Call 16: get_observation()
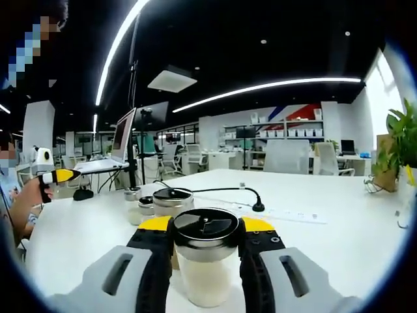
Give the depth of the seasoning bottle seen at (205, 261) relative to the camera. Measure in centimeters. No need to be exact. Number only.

9

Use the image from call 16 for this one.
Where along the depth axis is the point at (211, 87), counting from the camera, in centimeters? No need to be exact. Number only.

381

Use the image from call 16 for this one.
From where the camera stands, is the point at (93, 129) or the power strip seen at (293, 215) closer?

power strip seen at (293, 215)

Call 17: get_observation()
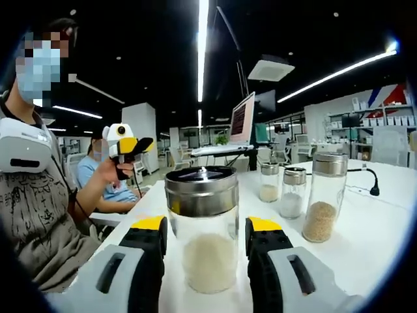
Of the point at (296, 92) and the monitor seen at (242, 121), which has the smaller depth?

monitor seen at (242, 121)

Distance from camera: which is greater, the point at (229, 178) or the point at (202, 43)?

point at (202, 43)

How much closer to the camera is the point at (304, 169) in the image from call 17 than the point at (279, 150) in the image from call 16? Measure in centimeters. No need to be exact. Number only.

101

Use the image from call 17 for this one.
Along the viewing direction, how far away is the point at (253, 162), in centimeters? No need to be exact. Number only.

75

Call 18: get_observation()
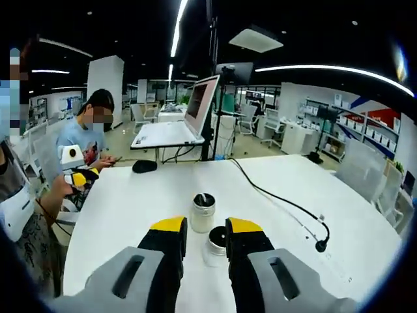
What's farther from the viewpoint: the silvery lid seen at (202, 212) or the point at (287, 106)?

point at (287, 106)

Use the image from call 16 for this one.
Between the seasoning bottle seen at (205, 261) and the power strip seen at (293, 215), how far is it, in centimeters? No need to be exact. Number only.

32

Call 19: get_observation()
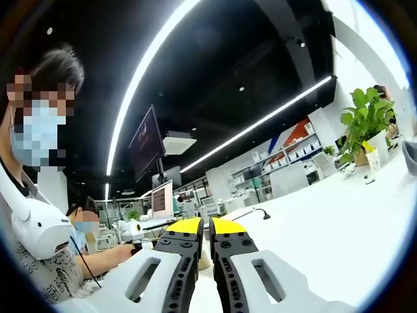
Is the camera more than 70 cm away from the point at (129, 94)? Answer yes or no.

Yes

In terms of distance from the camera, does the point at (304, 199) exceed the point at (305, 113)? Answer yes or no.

No

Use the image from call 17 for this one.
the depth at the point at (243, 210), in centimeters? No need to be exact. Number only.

27

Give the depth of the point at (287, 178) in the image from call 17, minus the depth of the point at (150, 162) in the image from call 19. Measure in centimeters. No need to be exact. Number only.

-67

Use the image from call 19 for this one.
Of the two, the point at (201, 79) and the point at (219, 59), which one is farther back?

point at (201, 79)

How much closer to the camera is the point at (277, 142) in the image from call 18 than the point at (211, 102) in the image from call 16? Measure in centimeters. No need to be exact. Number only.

147

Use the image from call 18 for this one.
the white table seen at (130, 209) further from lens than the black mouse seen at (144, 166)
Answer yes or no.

No

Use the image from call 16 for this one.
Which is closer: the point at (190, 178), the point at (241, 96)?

point at (190, 178)

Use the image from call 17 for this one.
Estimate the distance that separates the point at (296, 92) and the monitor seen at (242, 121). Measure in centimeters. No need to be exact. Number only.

422

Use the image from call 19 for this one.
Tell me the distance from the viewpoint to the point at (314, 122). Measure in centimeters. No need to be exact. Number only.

380

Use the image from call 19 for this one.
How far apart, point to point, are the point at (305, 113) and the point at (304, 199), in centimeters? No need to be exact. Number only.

527

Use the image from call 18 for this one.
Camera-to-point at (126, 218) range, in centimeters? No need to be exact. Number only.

28

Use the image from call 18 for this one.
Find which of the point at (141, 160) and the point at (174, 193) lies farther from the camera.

point at (141, 160)

